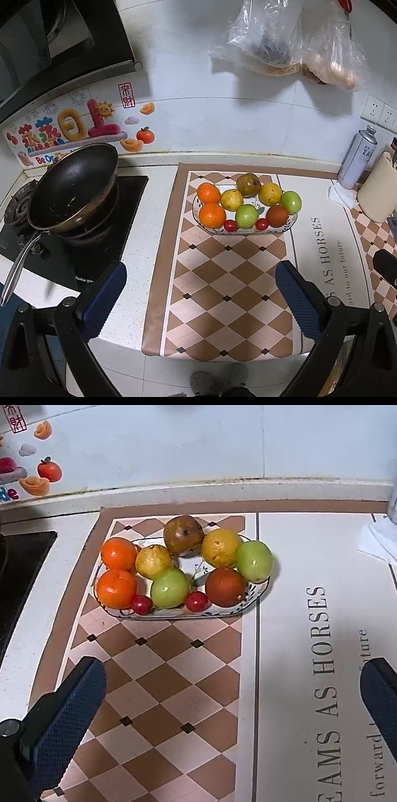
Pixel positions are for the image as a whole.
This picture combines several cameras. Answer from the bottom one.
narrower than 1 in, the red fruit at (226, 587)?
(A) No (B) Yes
(A) No
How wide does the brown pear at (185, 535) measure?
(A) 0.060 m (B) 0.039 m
(A) 0.060 m
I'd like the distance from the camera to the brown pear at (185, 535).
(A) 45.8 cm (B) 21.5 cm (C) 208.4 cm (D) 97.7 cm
(A) 45.8 cm
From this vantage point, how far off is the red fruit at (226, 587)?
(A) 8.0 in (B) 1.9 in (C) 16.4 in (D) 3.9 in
(C) 16.4 in
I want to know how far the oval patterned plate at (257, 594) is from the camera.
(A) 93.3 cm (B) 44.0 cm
(B) 44.0 cm
